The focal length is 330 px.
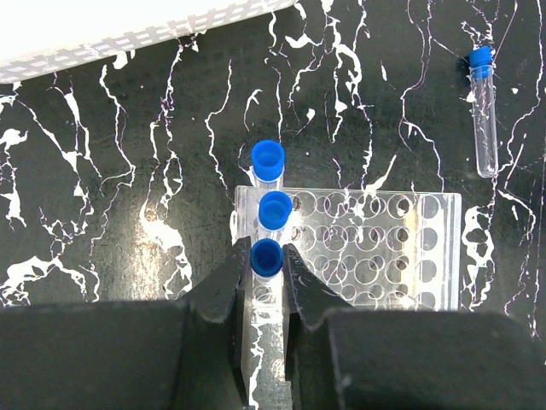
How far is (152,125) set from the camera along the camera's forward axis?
0.203 m

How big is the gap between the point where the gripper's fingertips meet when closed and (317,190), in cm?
8.2

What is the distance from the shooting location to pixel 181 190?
20.6 cm

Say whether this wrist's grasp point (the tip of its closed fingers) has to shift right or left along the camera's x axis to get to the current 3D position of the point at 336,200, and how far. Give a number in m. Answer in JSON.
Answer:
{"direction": "right", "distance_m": 0.043}

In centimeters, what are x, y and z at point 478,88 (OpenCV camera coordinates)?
(14.4, -8.5, 23.3)

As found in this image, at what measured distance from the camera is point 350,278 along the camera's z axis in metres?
0.223

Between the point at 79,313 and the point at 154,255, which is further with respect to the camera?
the point at 154,255

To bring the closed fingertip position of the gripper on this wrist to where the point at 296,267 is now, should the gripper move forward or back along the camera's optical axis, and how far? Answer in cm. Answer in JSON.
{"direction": "back", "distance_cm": 3.8}

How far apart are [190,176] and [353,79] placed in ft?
0.411

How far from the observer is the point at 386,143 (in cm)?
22.6

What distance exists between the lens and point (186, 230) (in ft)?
0.679

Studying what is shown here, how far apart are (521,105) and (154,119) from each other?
0.258m

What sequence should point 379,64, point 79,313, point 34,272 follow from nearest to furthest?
point 79,313, point 34,272, point 379,64

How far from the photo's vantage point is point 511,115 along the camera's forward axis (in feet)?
0.787

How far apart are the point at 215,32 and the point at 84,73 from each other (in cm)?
8.3

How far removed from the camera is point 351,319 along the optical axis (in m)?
0.041

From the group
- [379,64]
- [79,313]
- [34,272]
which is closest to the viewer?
[79,313]

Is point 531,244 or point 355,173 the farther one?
point 531,244

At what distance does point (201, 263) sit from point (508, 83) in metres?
0.251

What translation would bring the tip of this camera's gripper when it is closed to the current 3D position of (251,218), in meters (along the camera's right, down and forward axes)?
(-0.013, -0.013, 0.063)

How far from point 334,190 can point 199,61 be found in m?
0.119

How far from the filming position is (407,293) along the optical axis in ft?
0.752

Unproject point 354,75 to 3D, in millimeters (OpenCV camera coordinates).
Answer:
(54, -89, 222)

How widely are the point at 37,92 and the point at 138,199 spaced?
85mm

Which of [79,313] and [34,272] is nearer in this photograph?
[79,313]

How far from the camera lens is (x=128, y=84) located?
20.1 cm

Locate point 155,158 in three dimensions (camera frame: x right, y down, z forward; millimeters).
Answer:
(-73, -31, 204)
